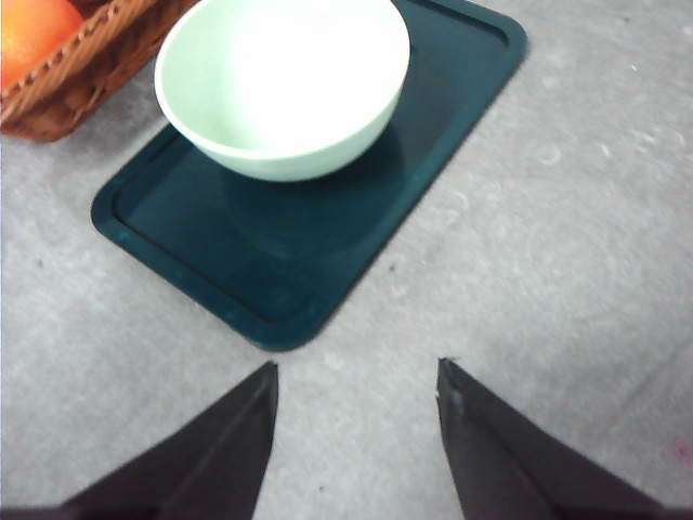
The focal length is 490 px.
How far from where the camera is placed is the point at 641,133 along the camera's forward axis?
0.291 meters

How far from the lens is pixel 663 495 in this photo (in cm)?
21.2

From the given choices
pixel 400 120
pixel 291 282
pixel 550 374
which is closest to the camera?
pixel 550 374

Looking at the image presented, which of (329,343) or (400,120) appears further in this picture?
(400,120)

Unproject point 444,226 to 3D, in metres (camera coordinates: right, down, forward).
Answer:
(0.050, -0.018, 0.276)

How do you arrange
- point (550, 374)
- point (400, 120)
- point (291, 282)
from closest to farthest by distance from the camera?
1. point (550, 374)
2. point (291, 282)
3. point (400, 120)

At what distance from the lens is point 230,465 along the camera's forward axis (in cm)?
8.8

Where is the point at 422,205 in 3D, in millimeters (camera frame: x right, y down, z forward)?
(39, -31, 283)

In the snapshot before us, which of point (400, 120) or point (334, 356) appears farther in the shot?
point (400, 120)

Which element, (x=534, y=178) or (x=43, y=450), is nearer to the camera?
(x=43, y=450)

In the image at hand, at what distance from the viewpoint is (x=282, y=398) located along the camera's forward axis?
9.56 inches

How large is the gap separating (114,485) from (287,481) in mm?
170

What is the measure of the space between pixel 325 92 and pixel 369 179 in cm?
6.7

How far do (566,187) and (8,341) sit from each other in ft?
1.052

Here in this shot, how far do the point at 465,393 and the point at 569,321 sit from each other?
0.546 feet

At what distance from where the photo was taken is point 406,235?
275 millimetres

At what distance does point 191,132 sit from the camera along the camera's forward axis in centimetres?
23.8

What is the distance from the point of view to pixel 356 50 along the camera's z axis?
29.6 centimetres

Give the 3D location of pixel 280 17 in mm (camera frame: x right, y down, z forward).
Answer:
(-46, -147, 300)

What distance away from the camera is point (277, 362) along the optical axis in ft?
0.822

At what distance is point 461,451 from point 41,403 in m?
0.238

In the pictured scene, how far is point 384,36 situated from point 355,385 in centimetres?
18.8

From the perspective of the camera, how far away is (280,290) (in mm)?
262
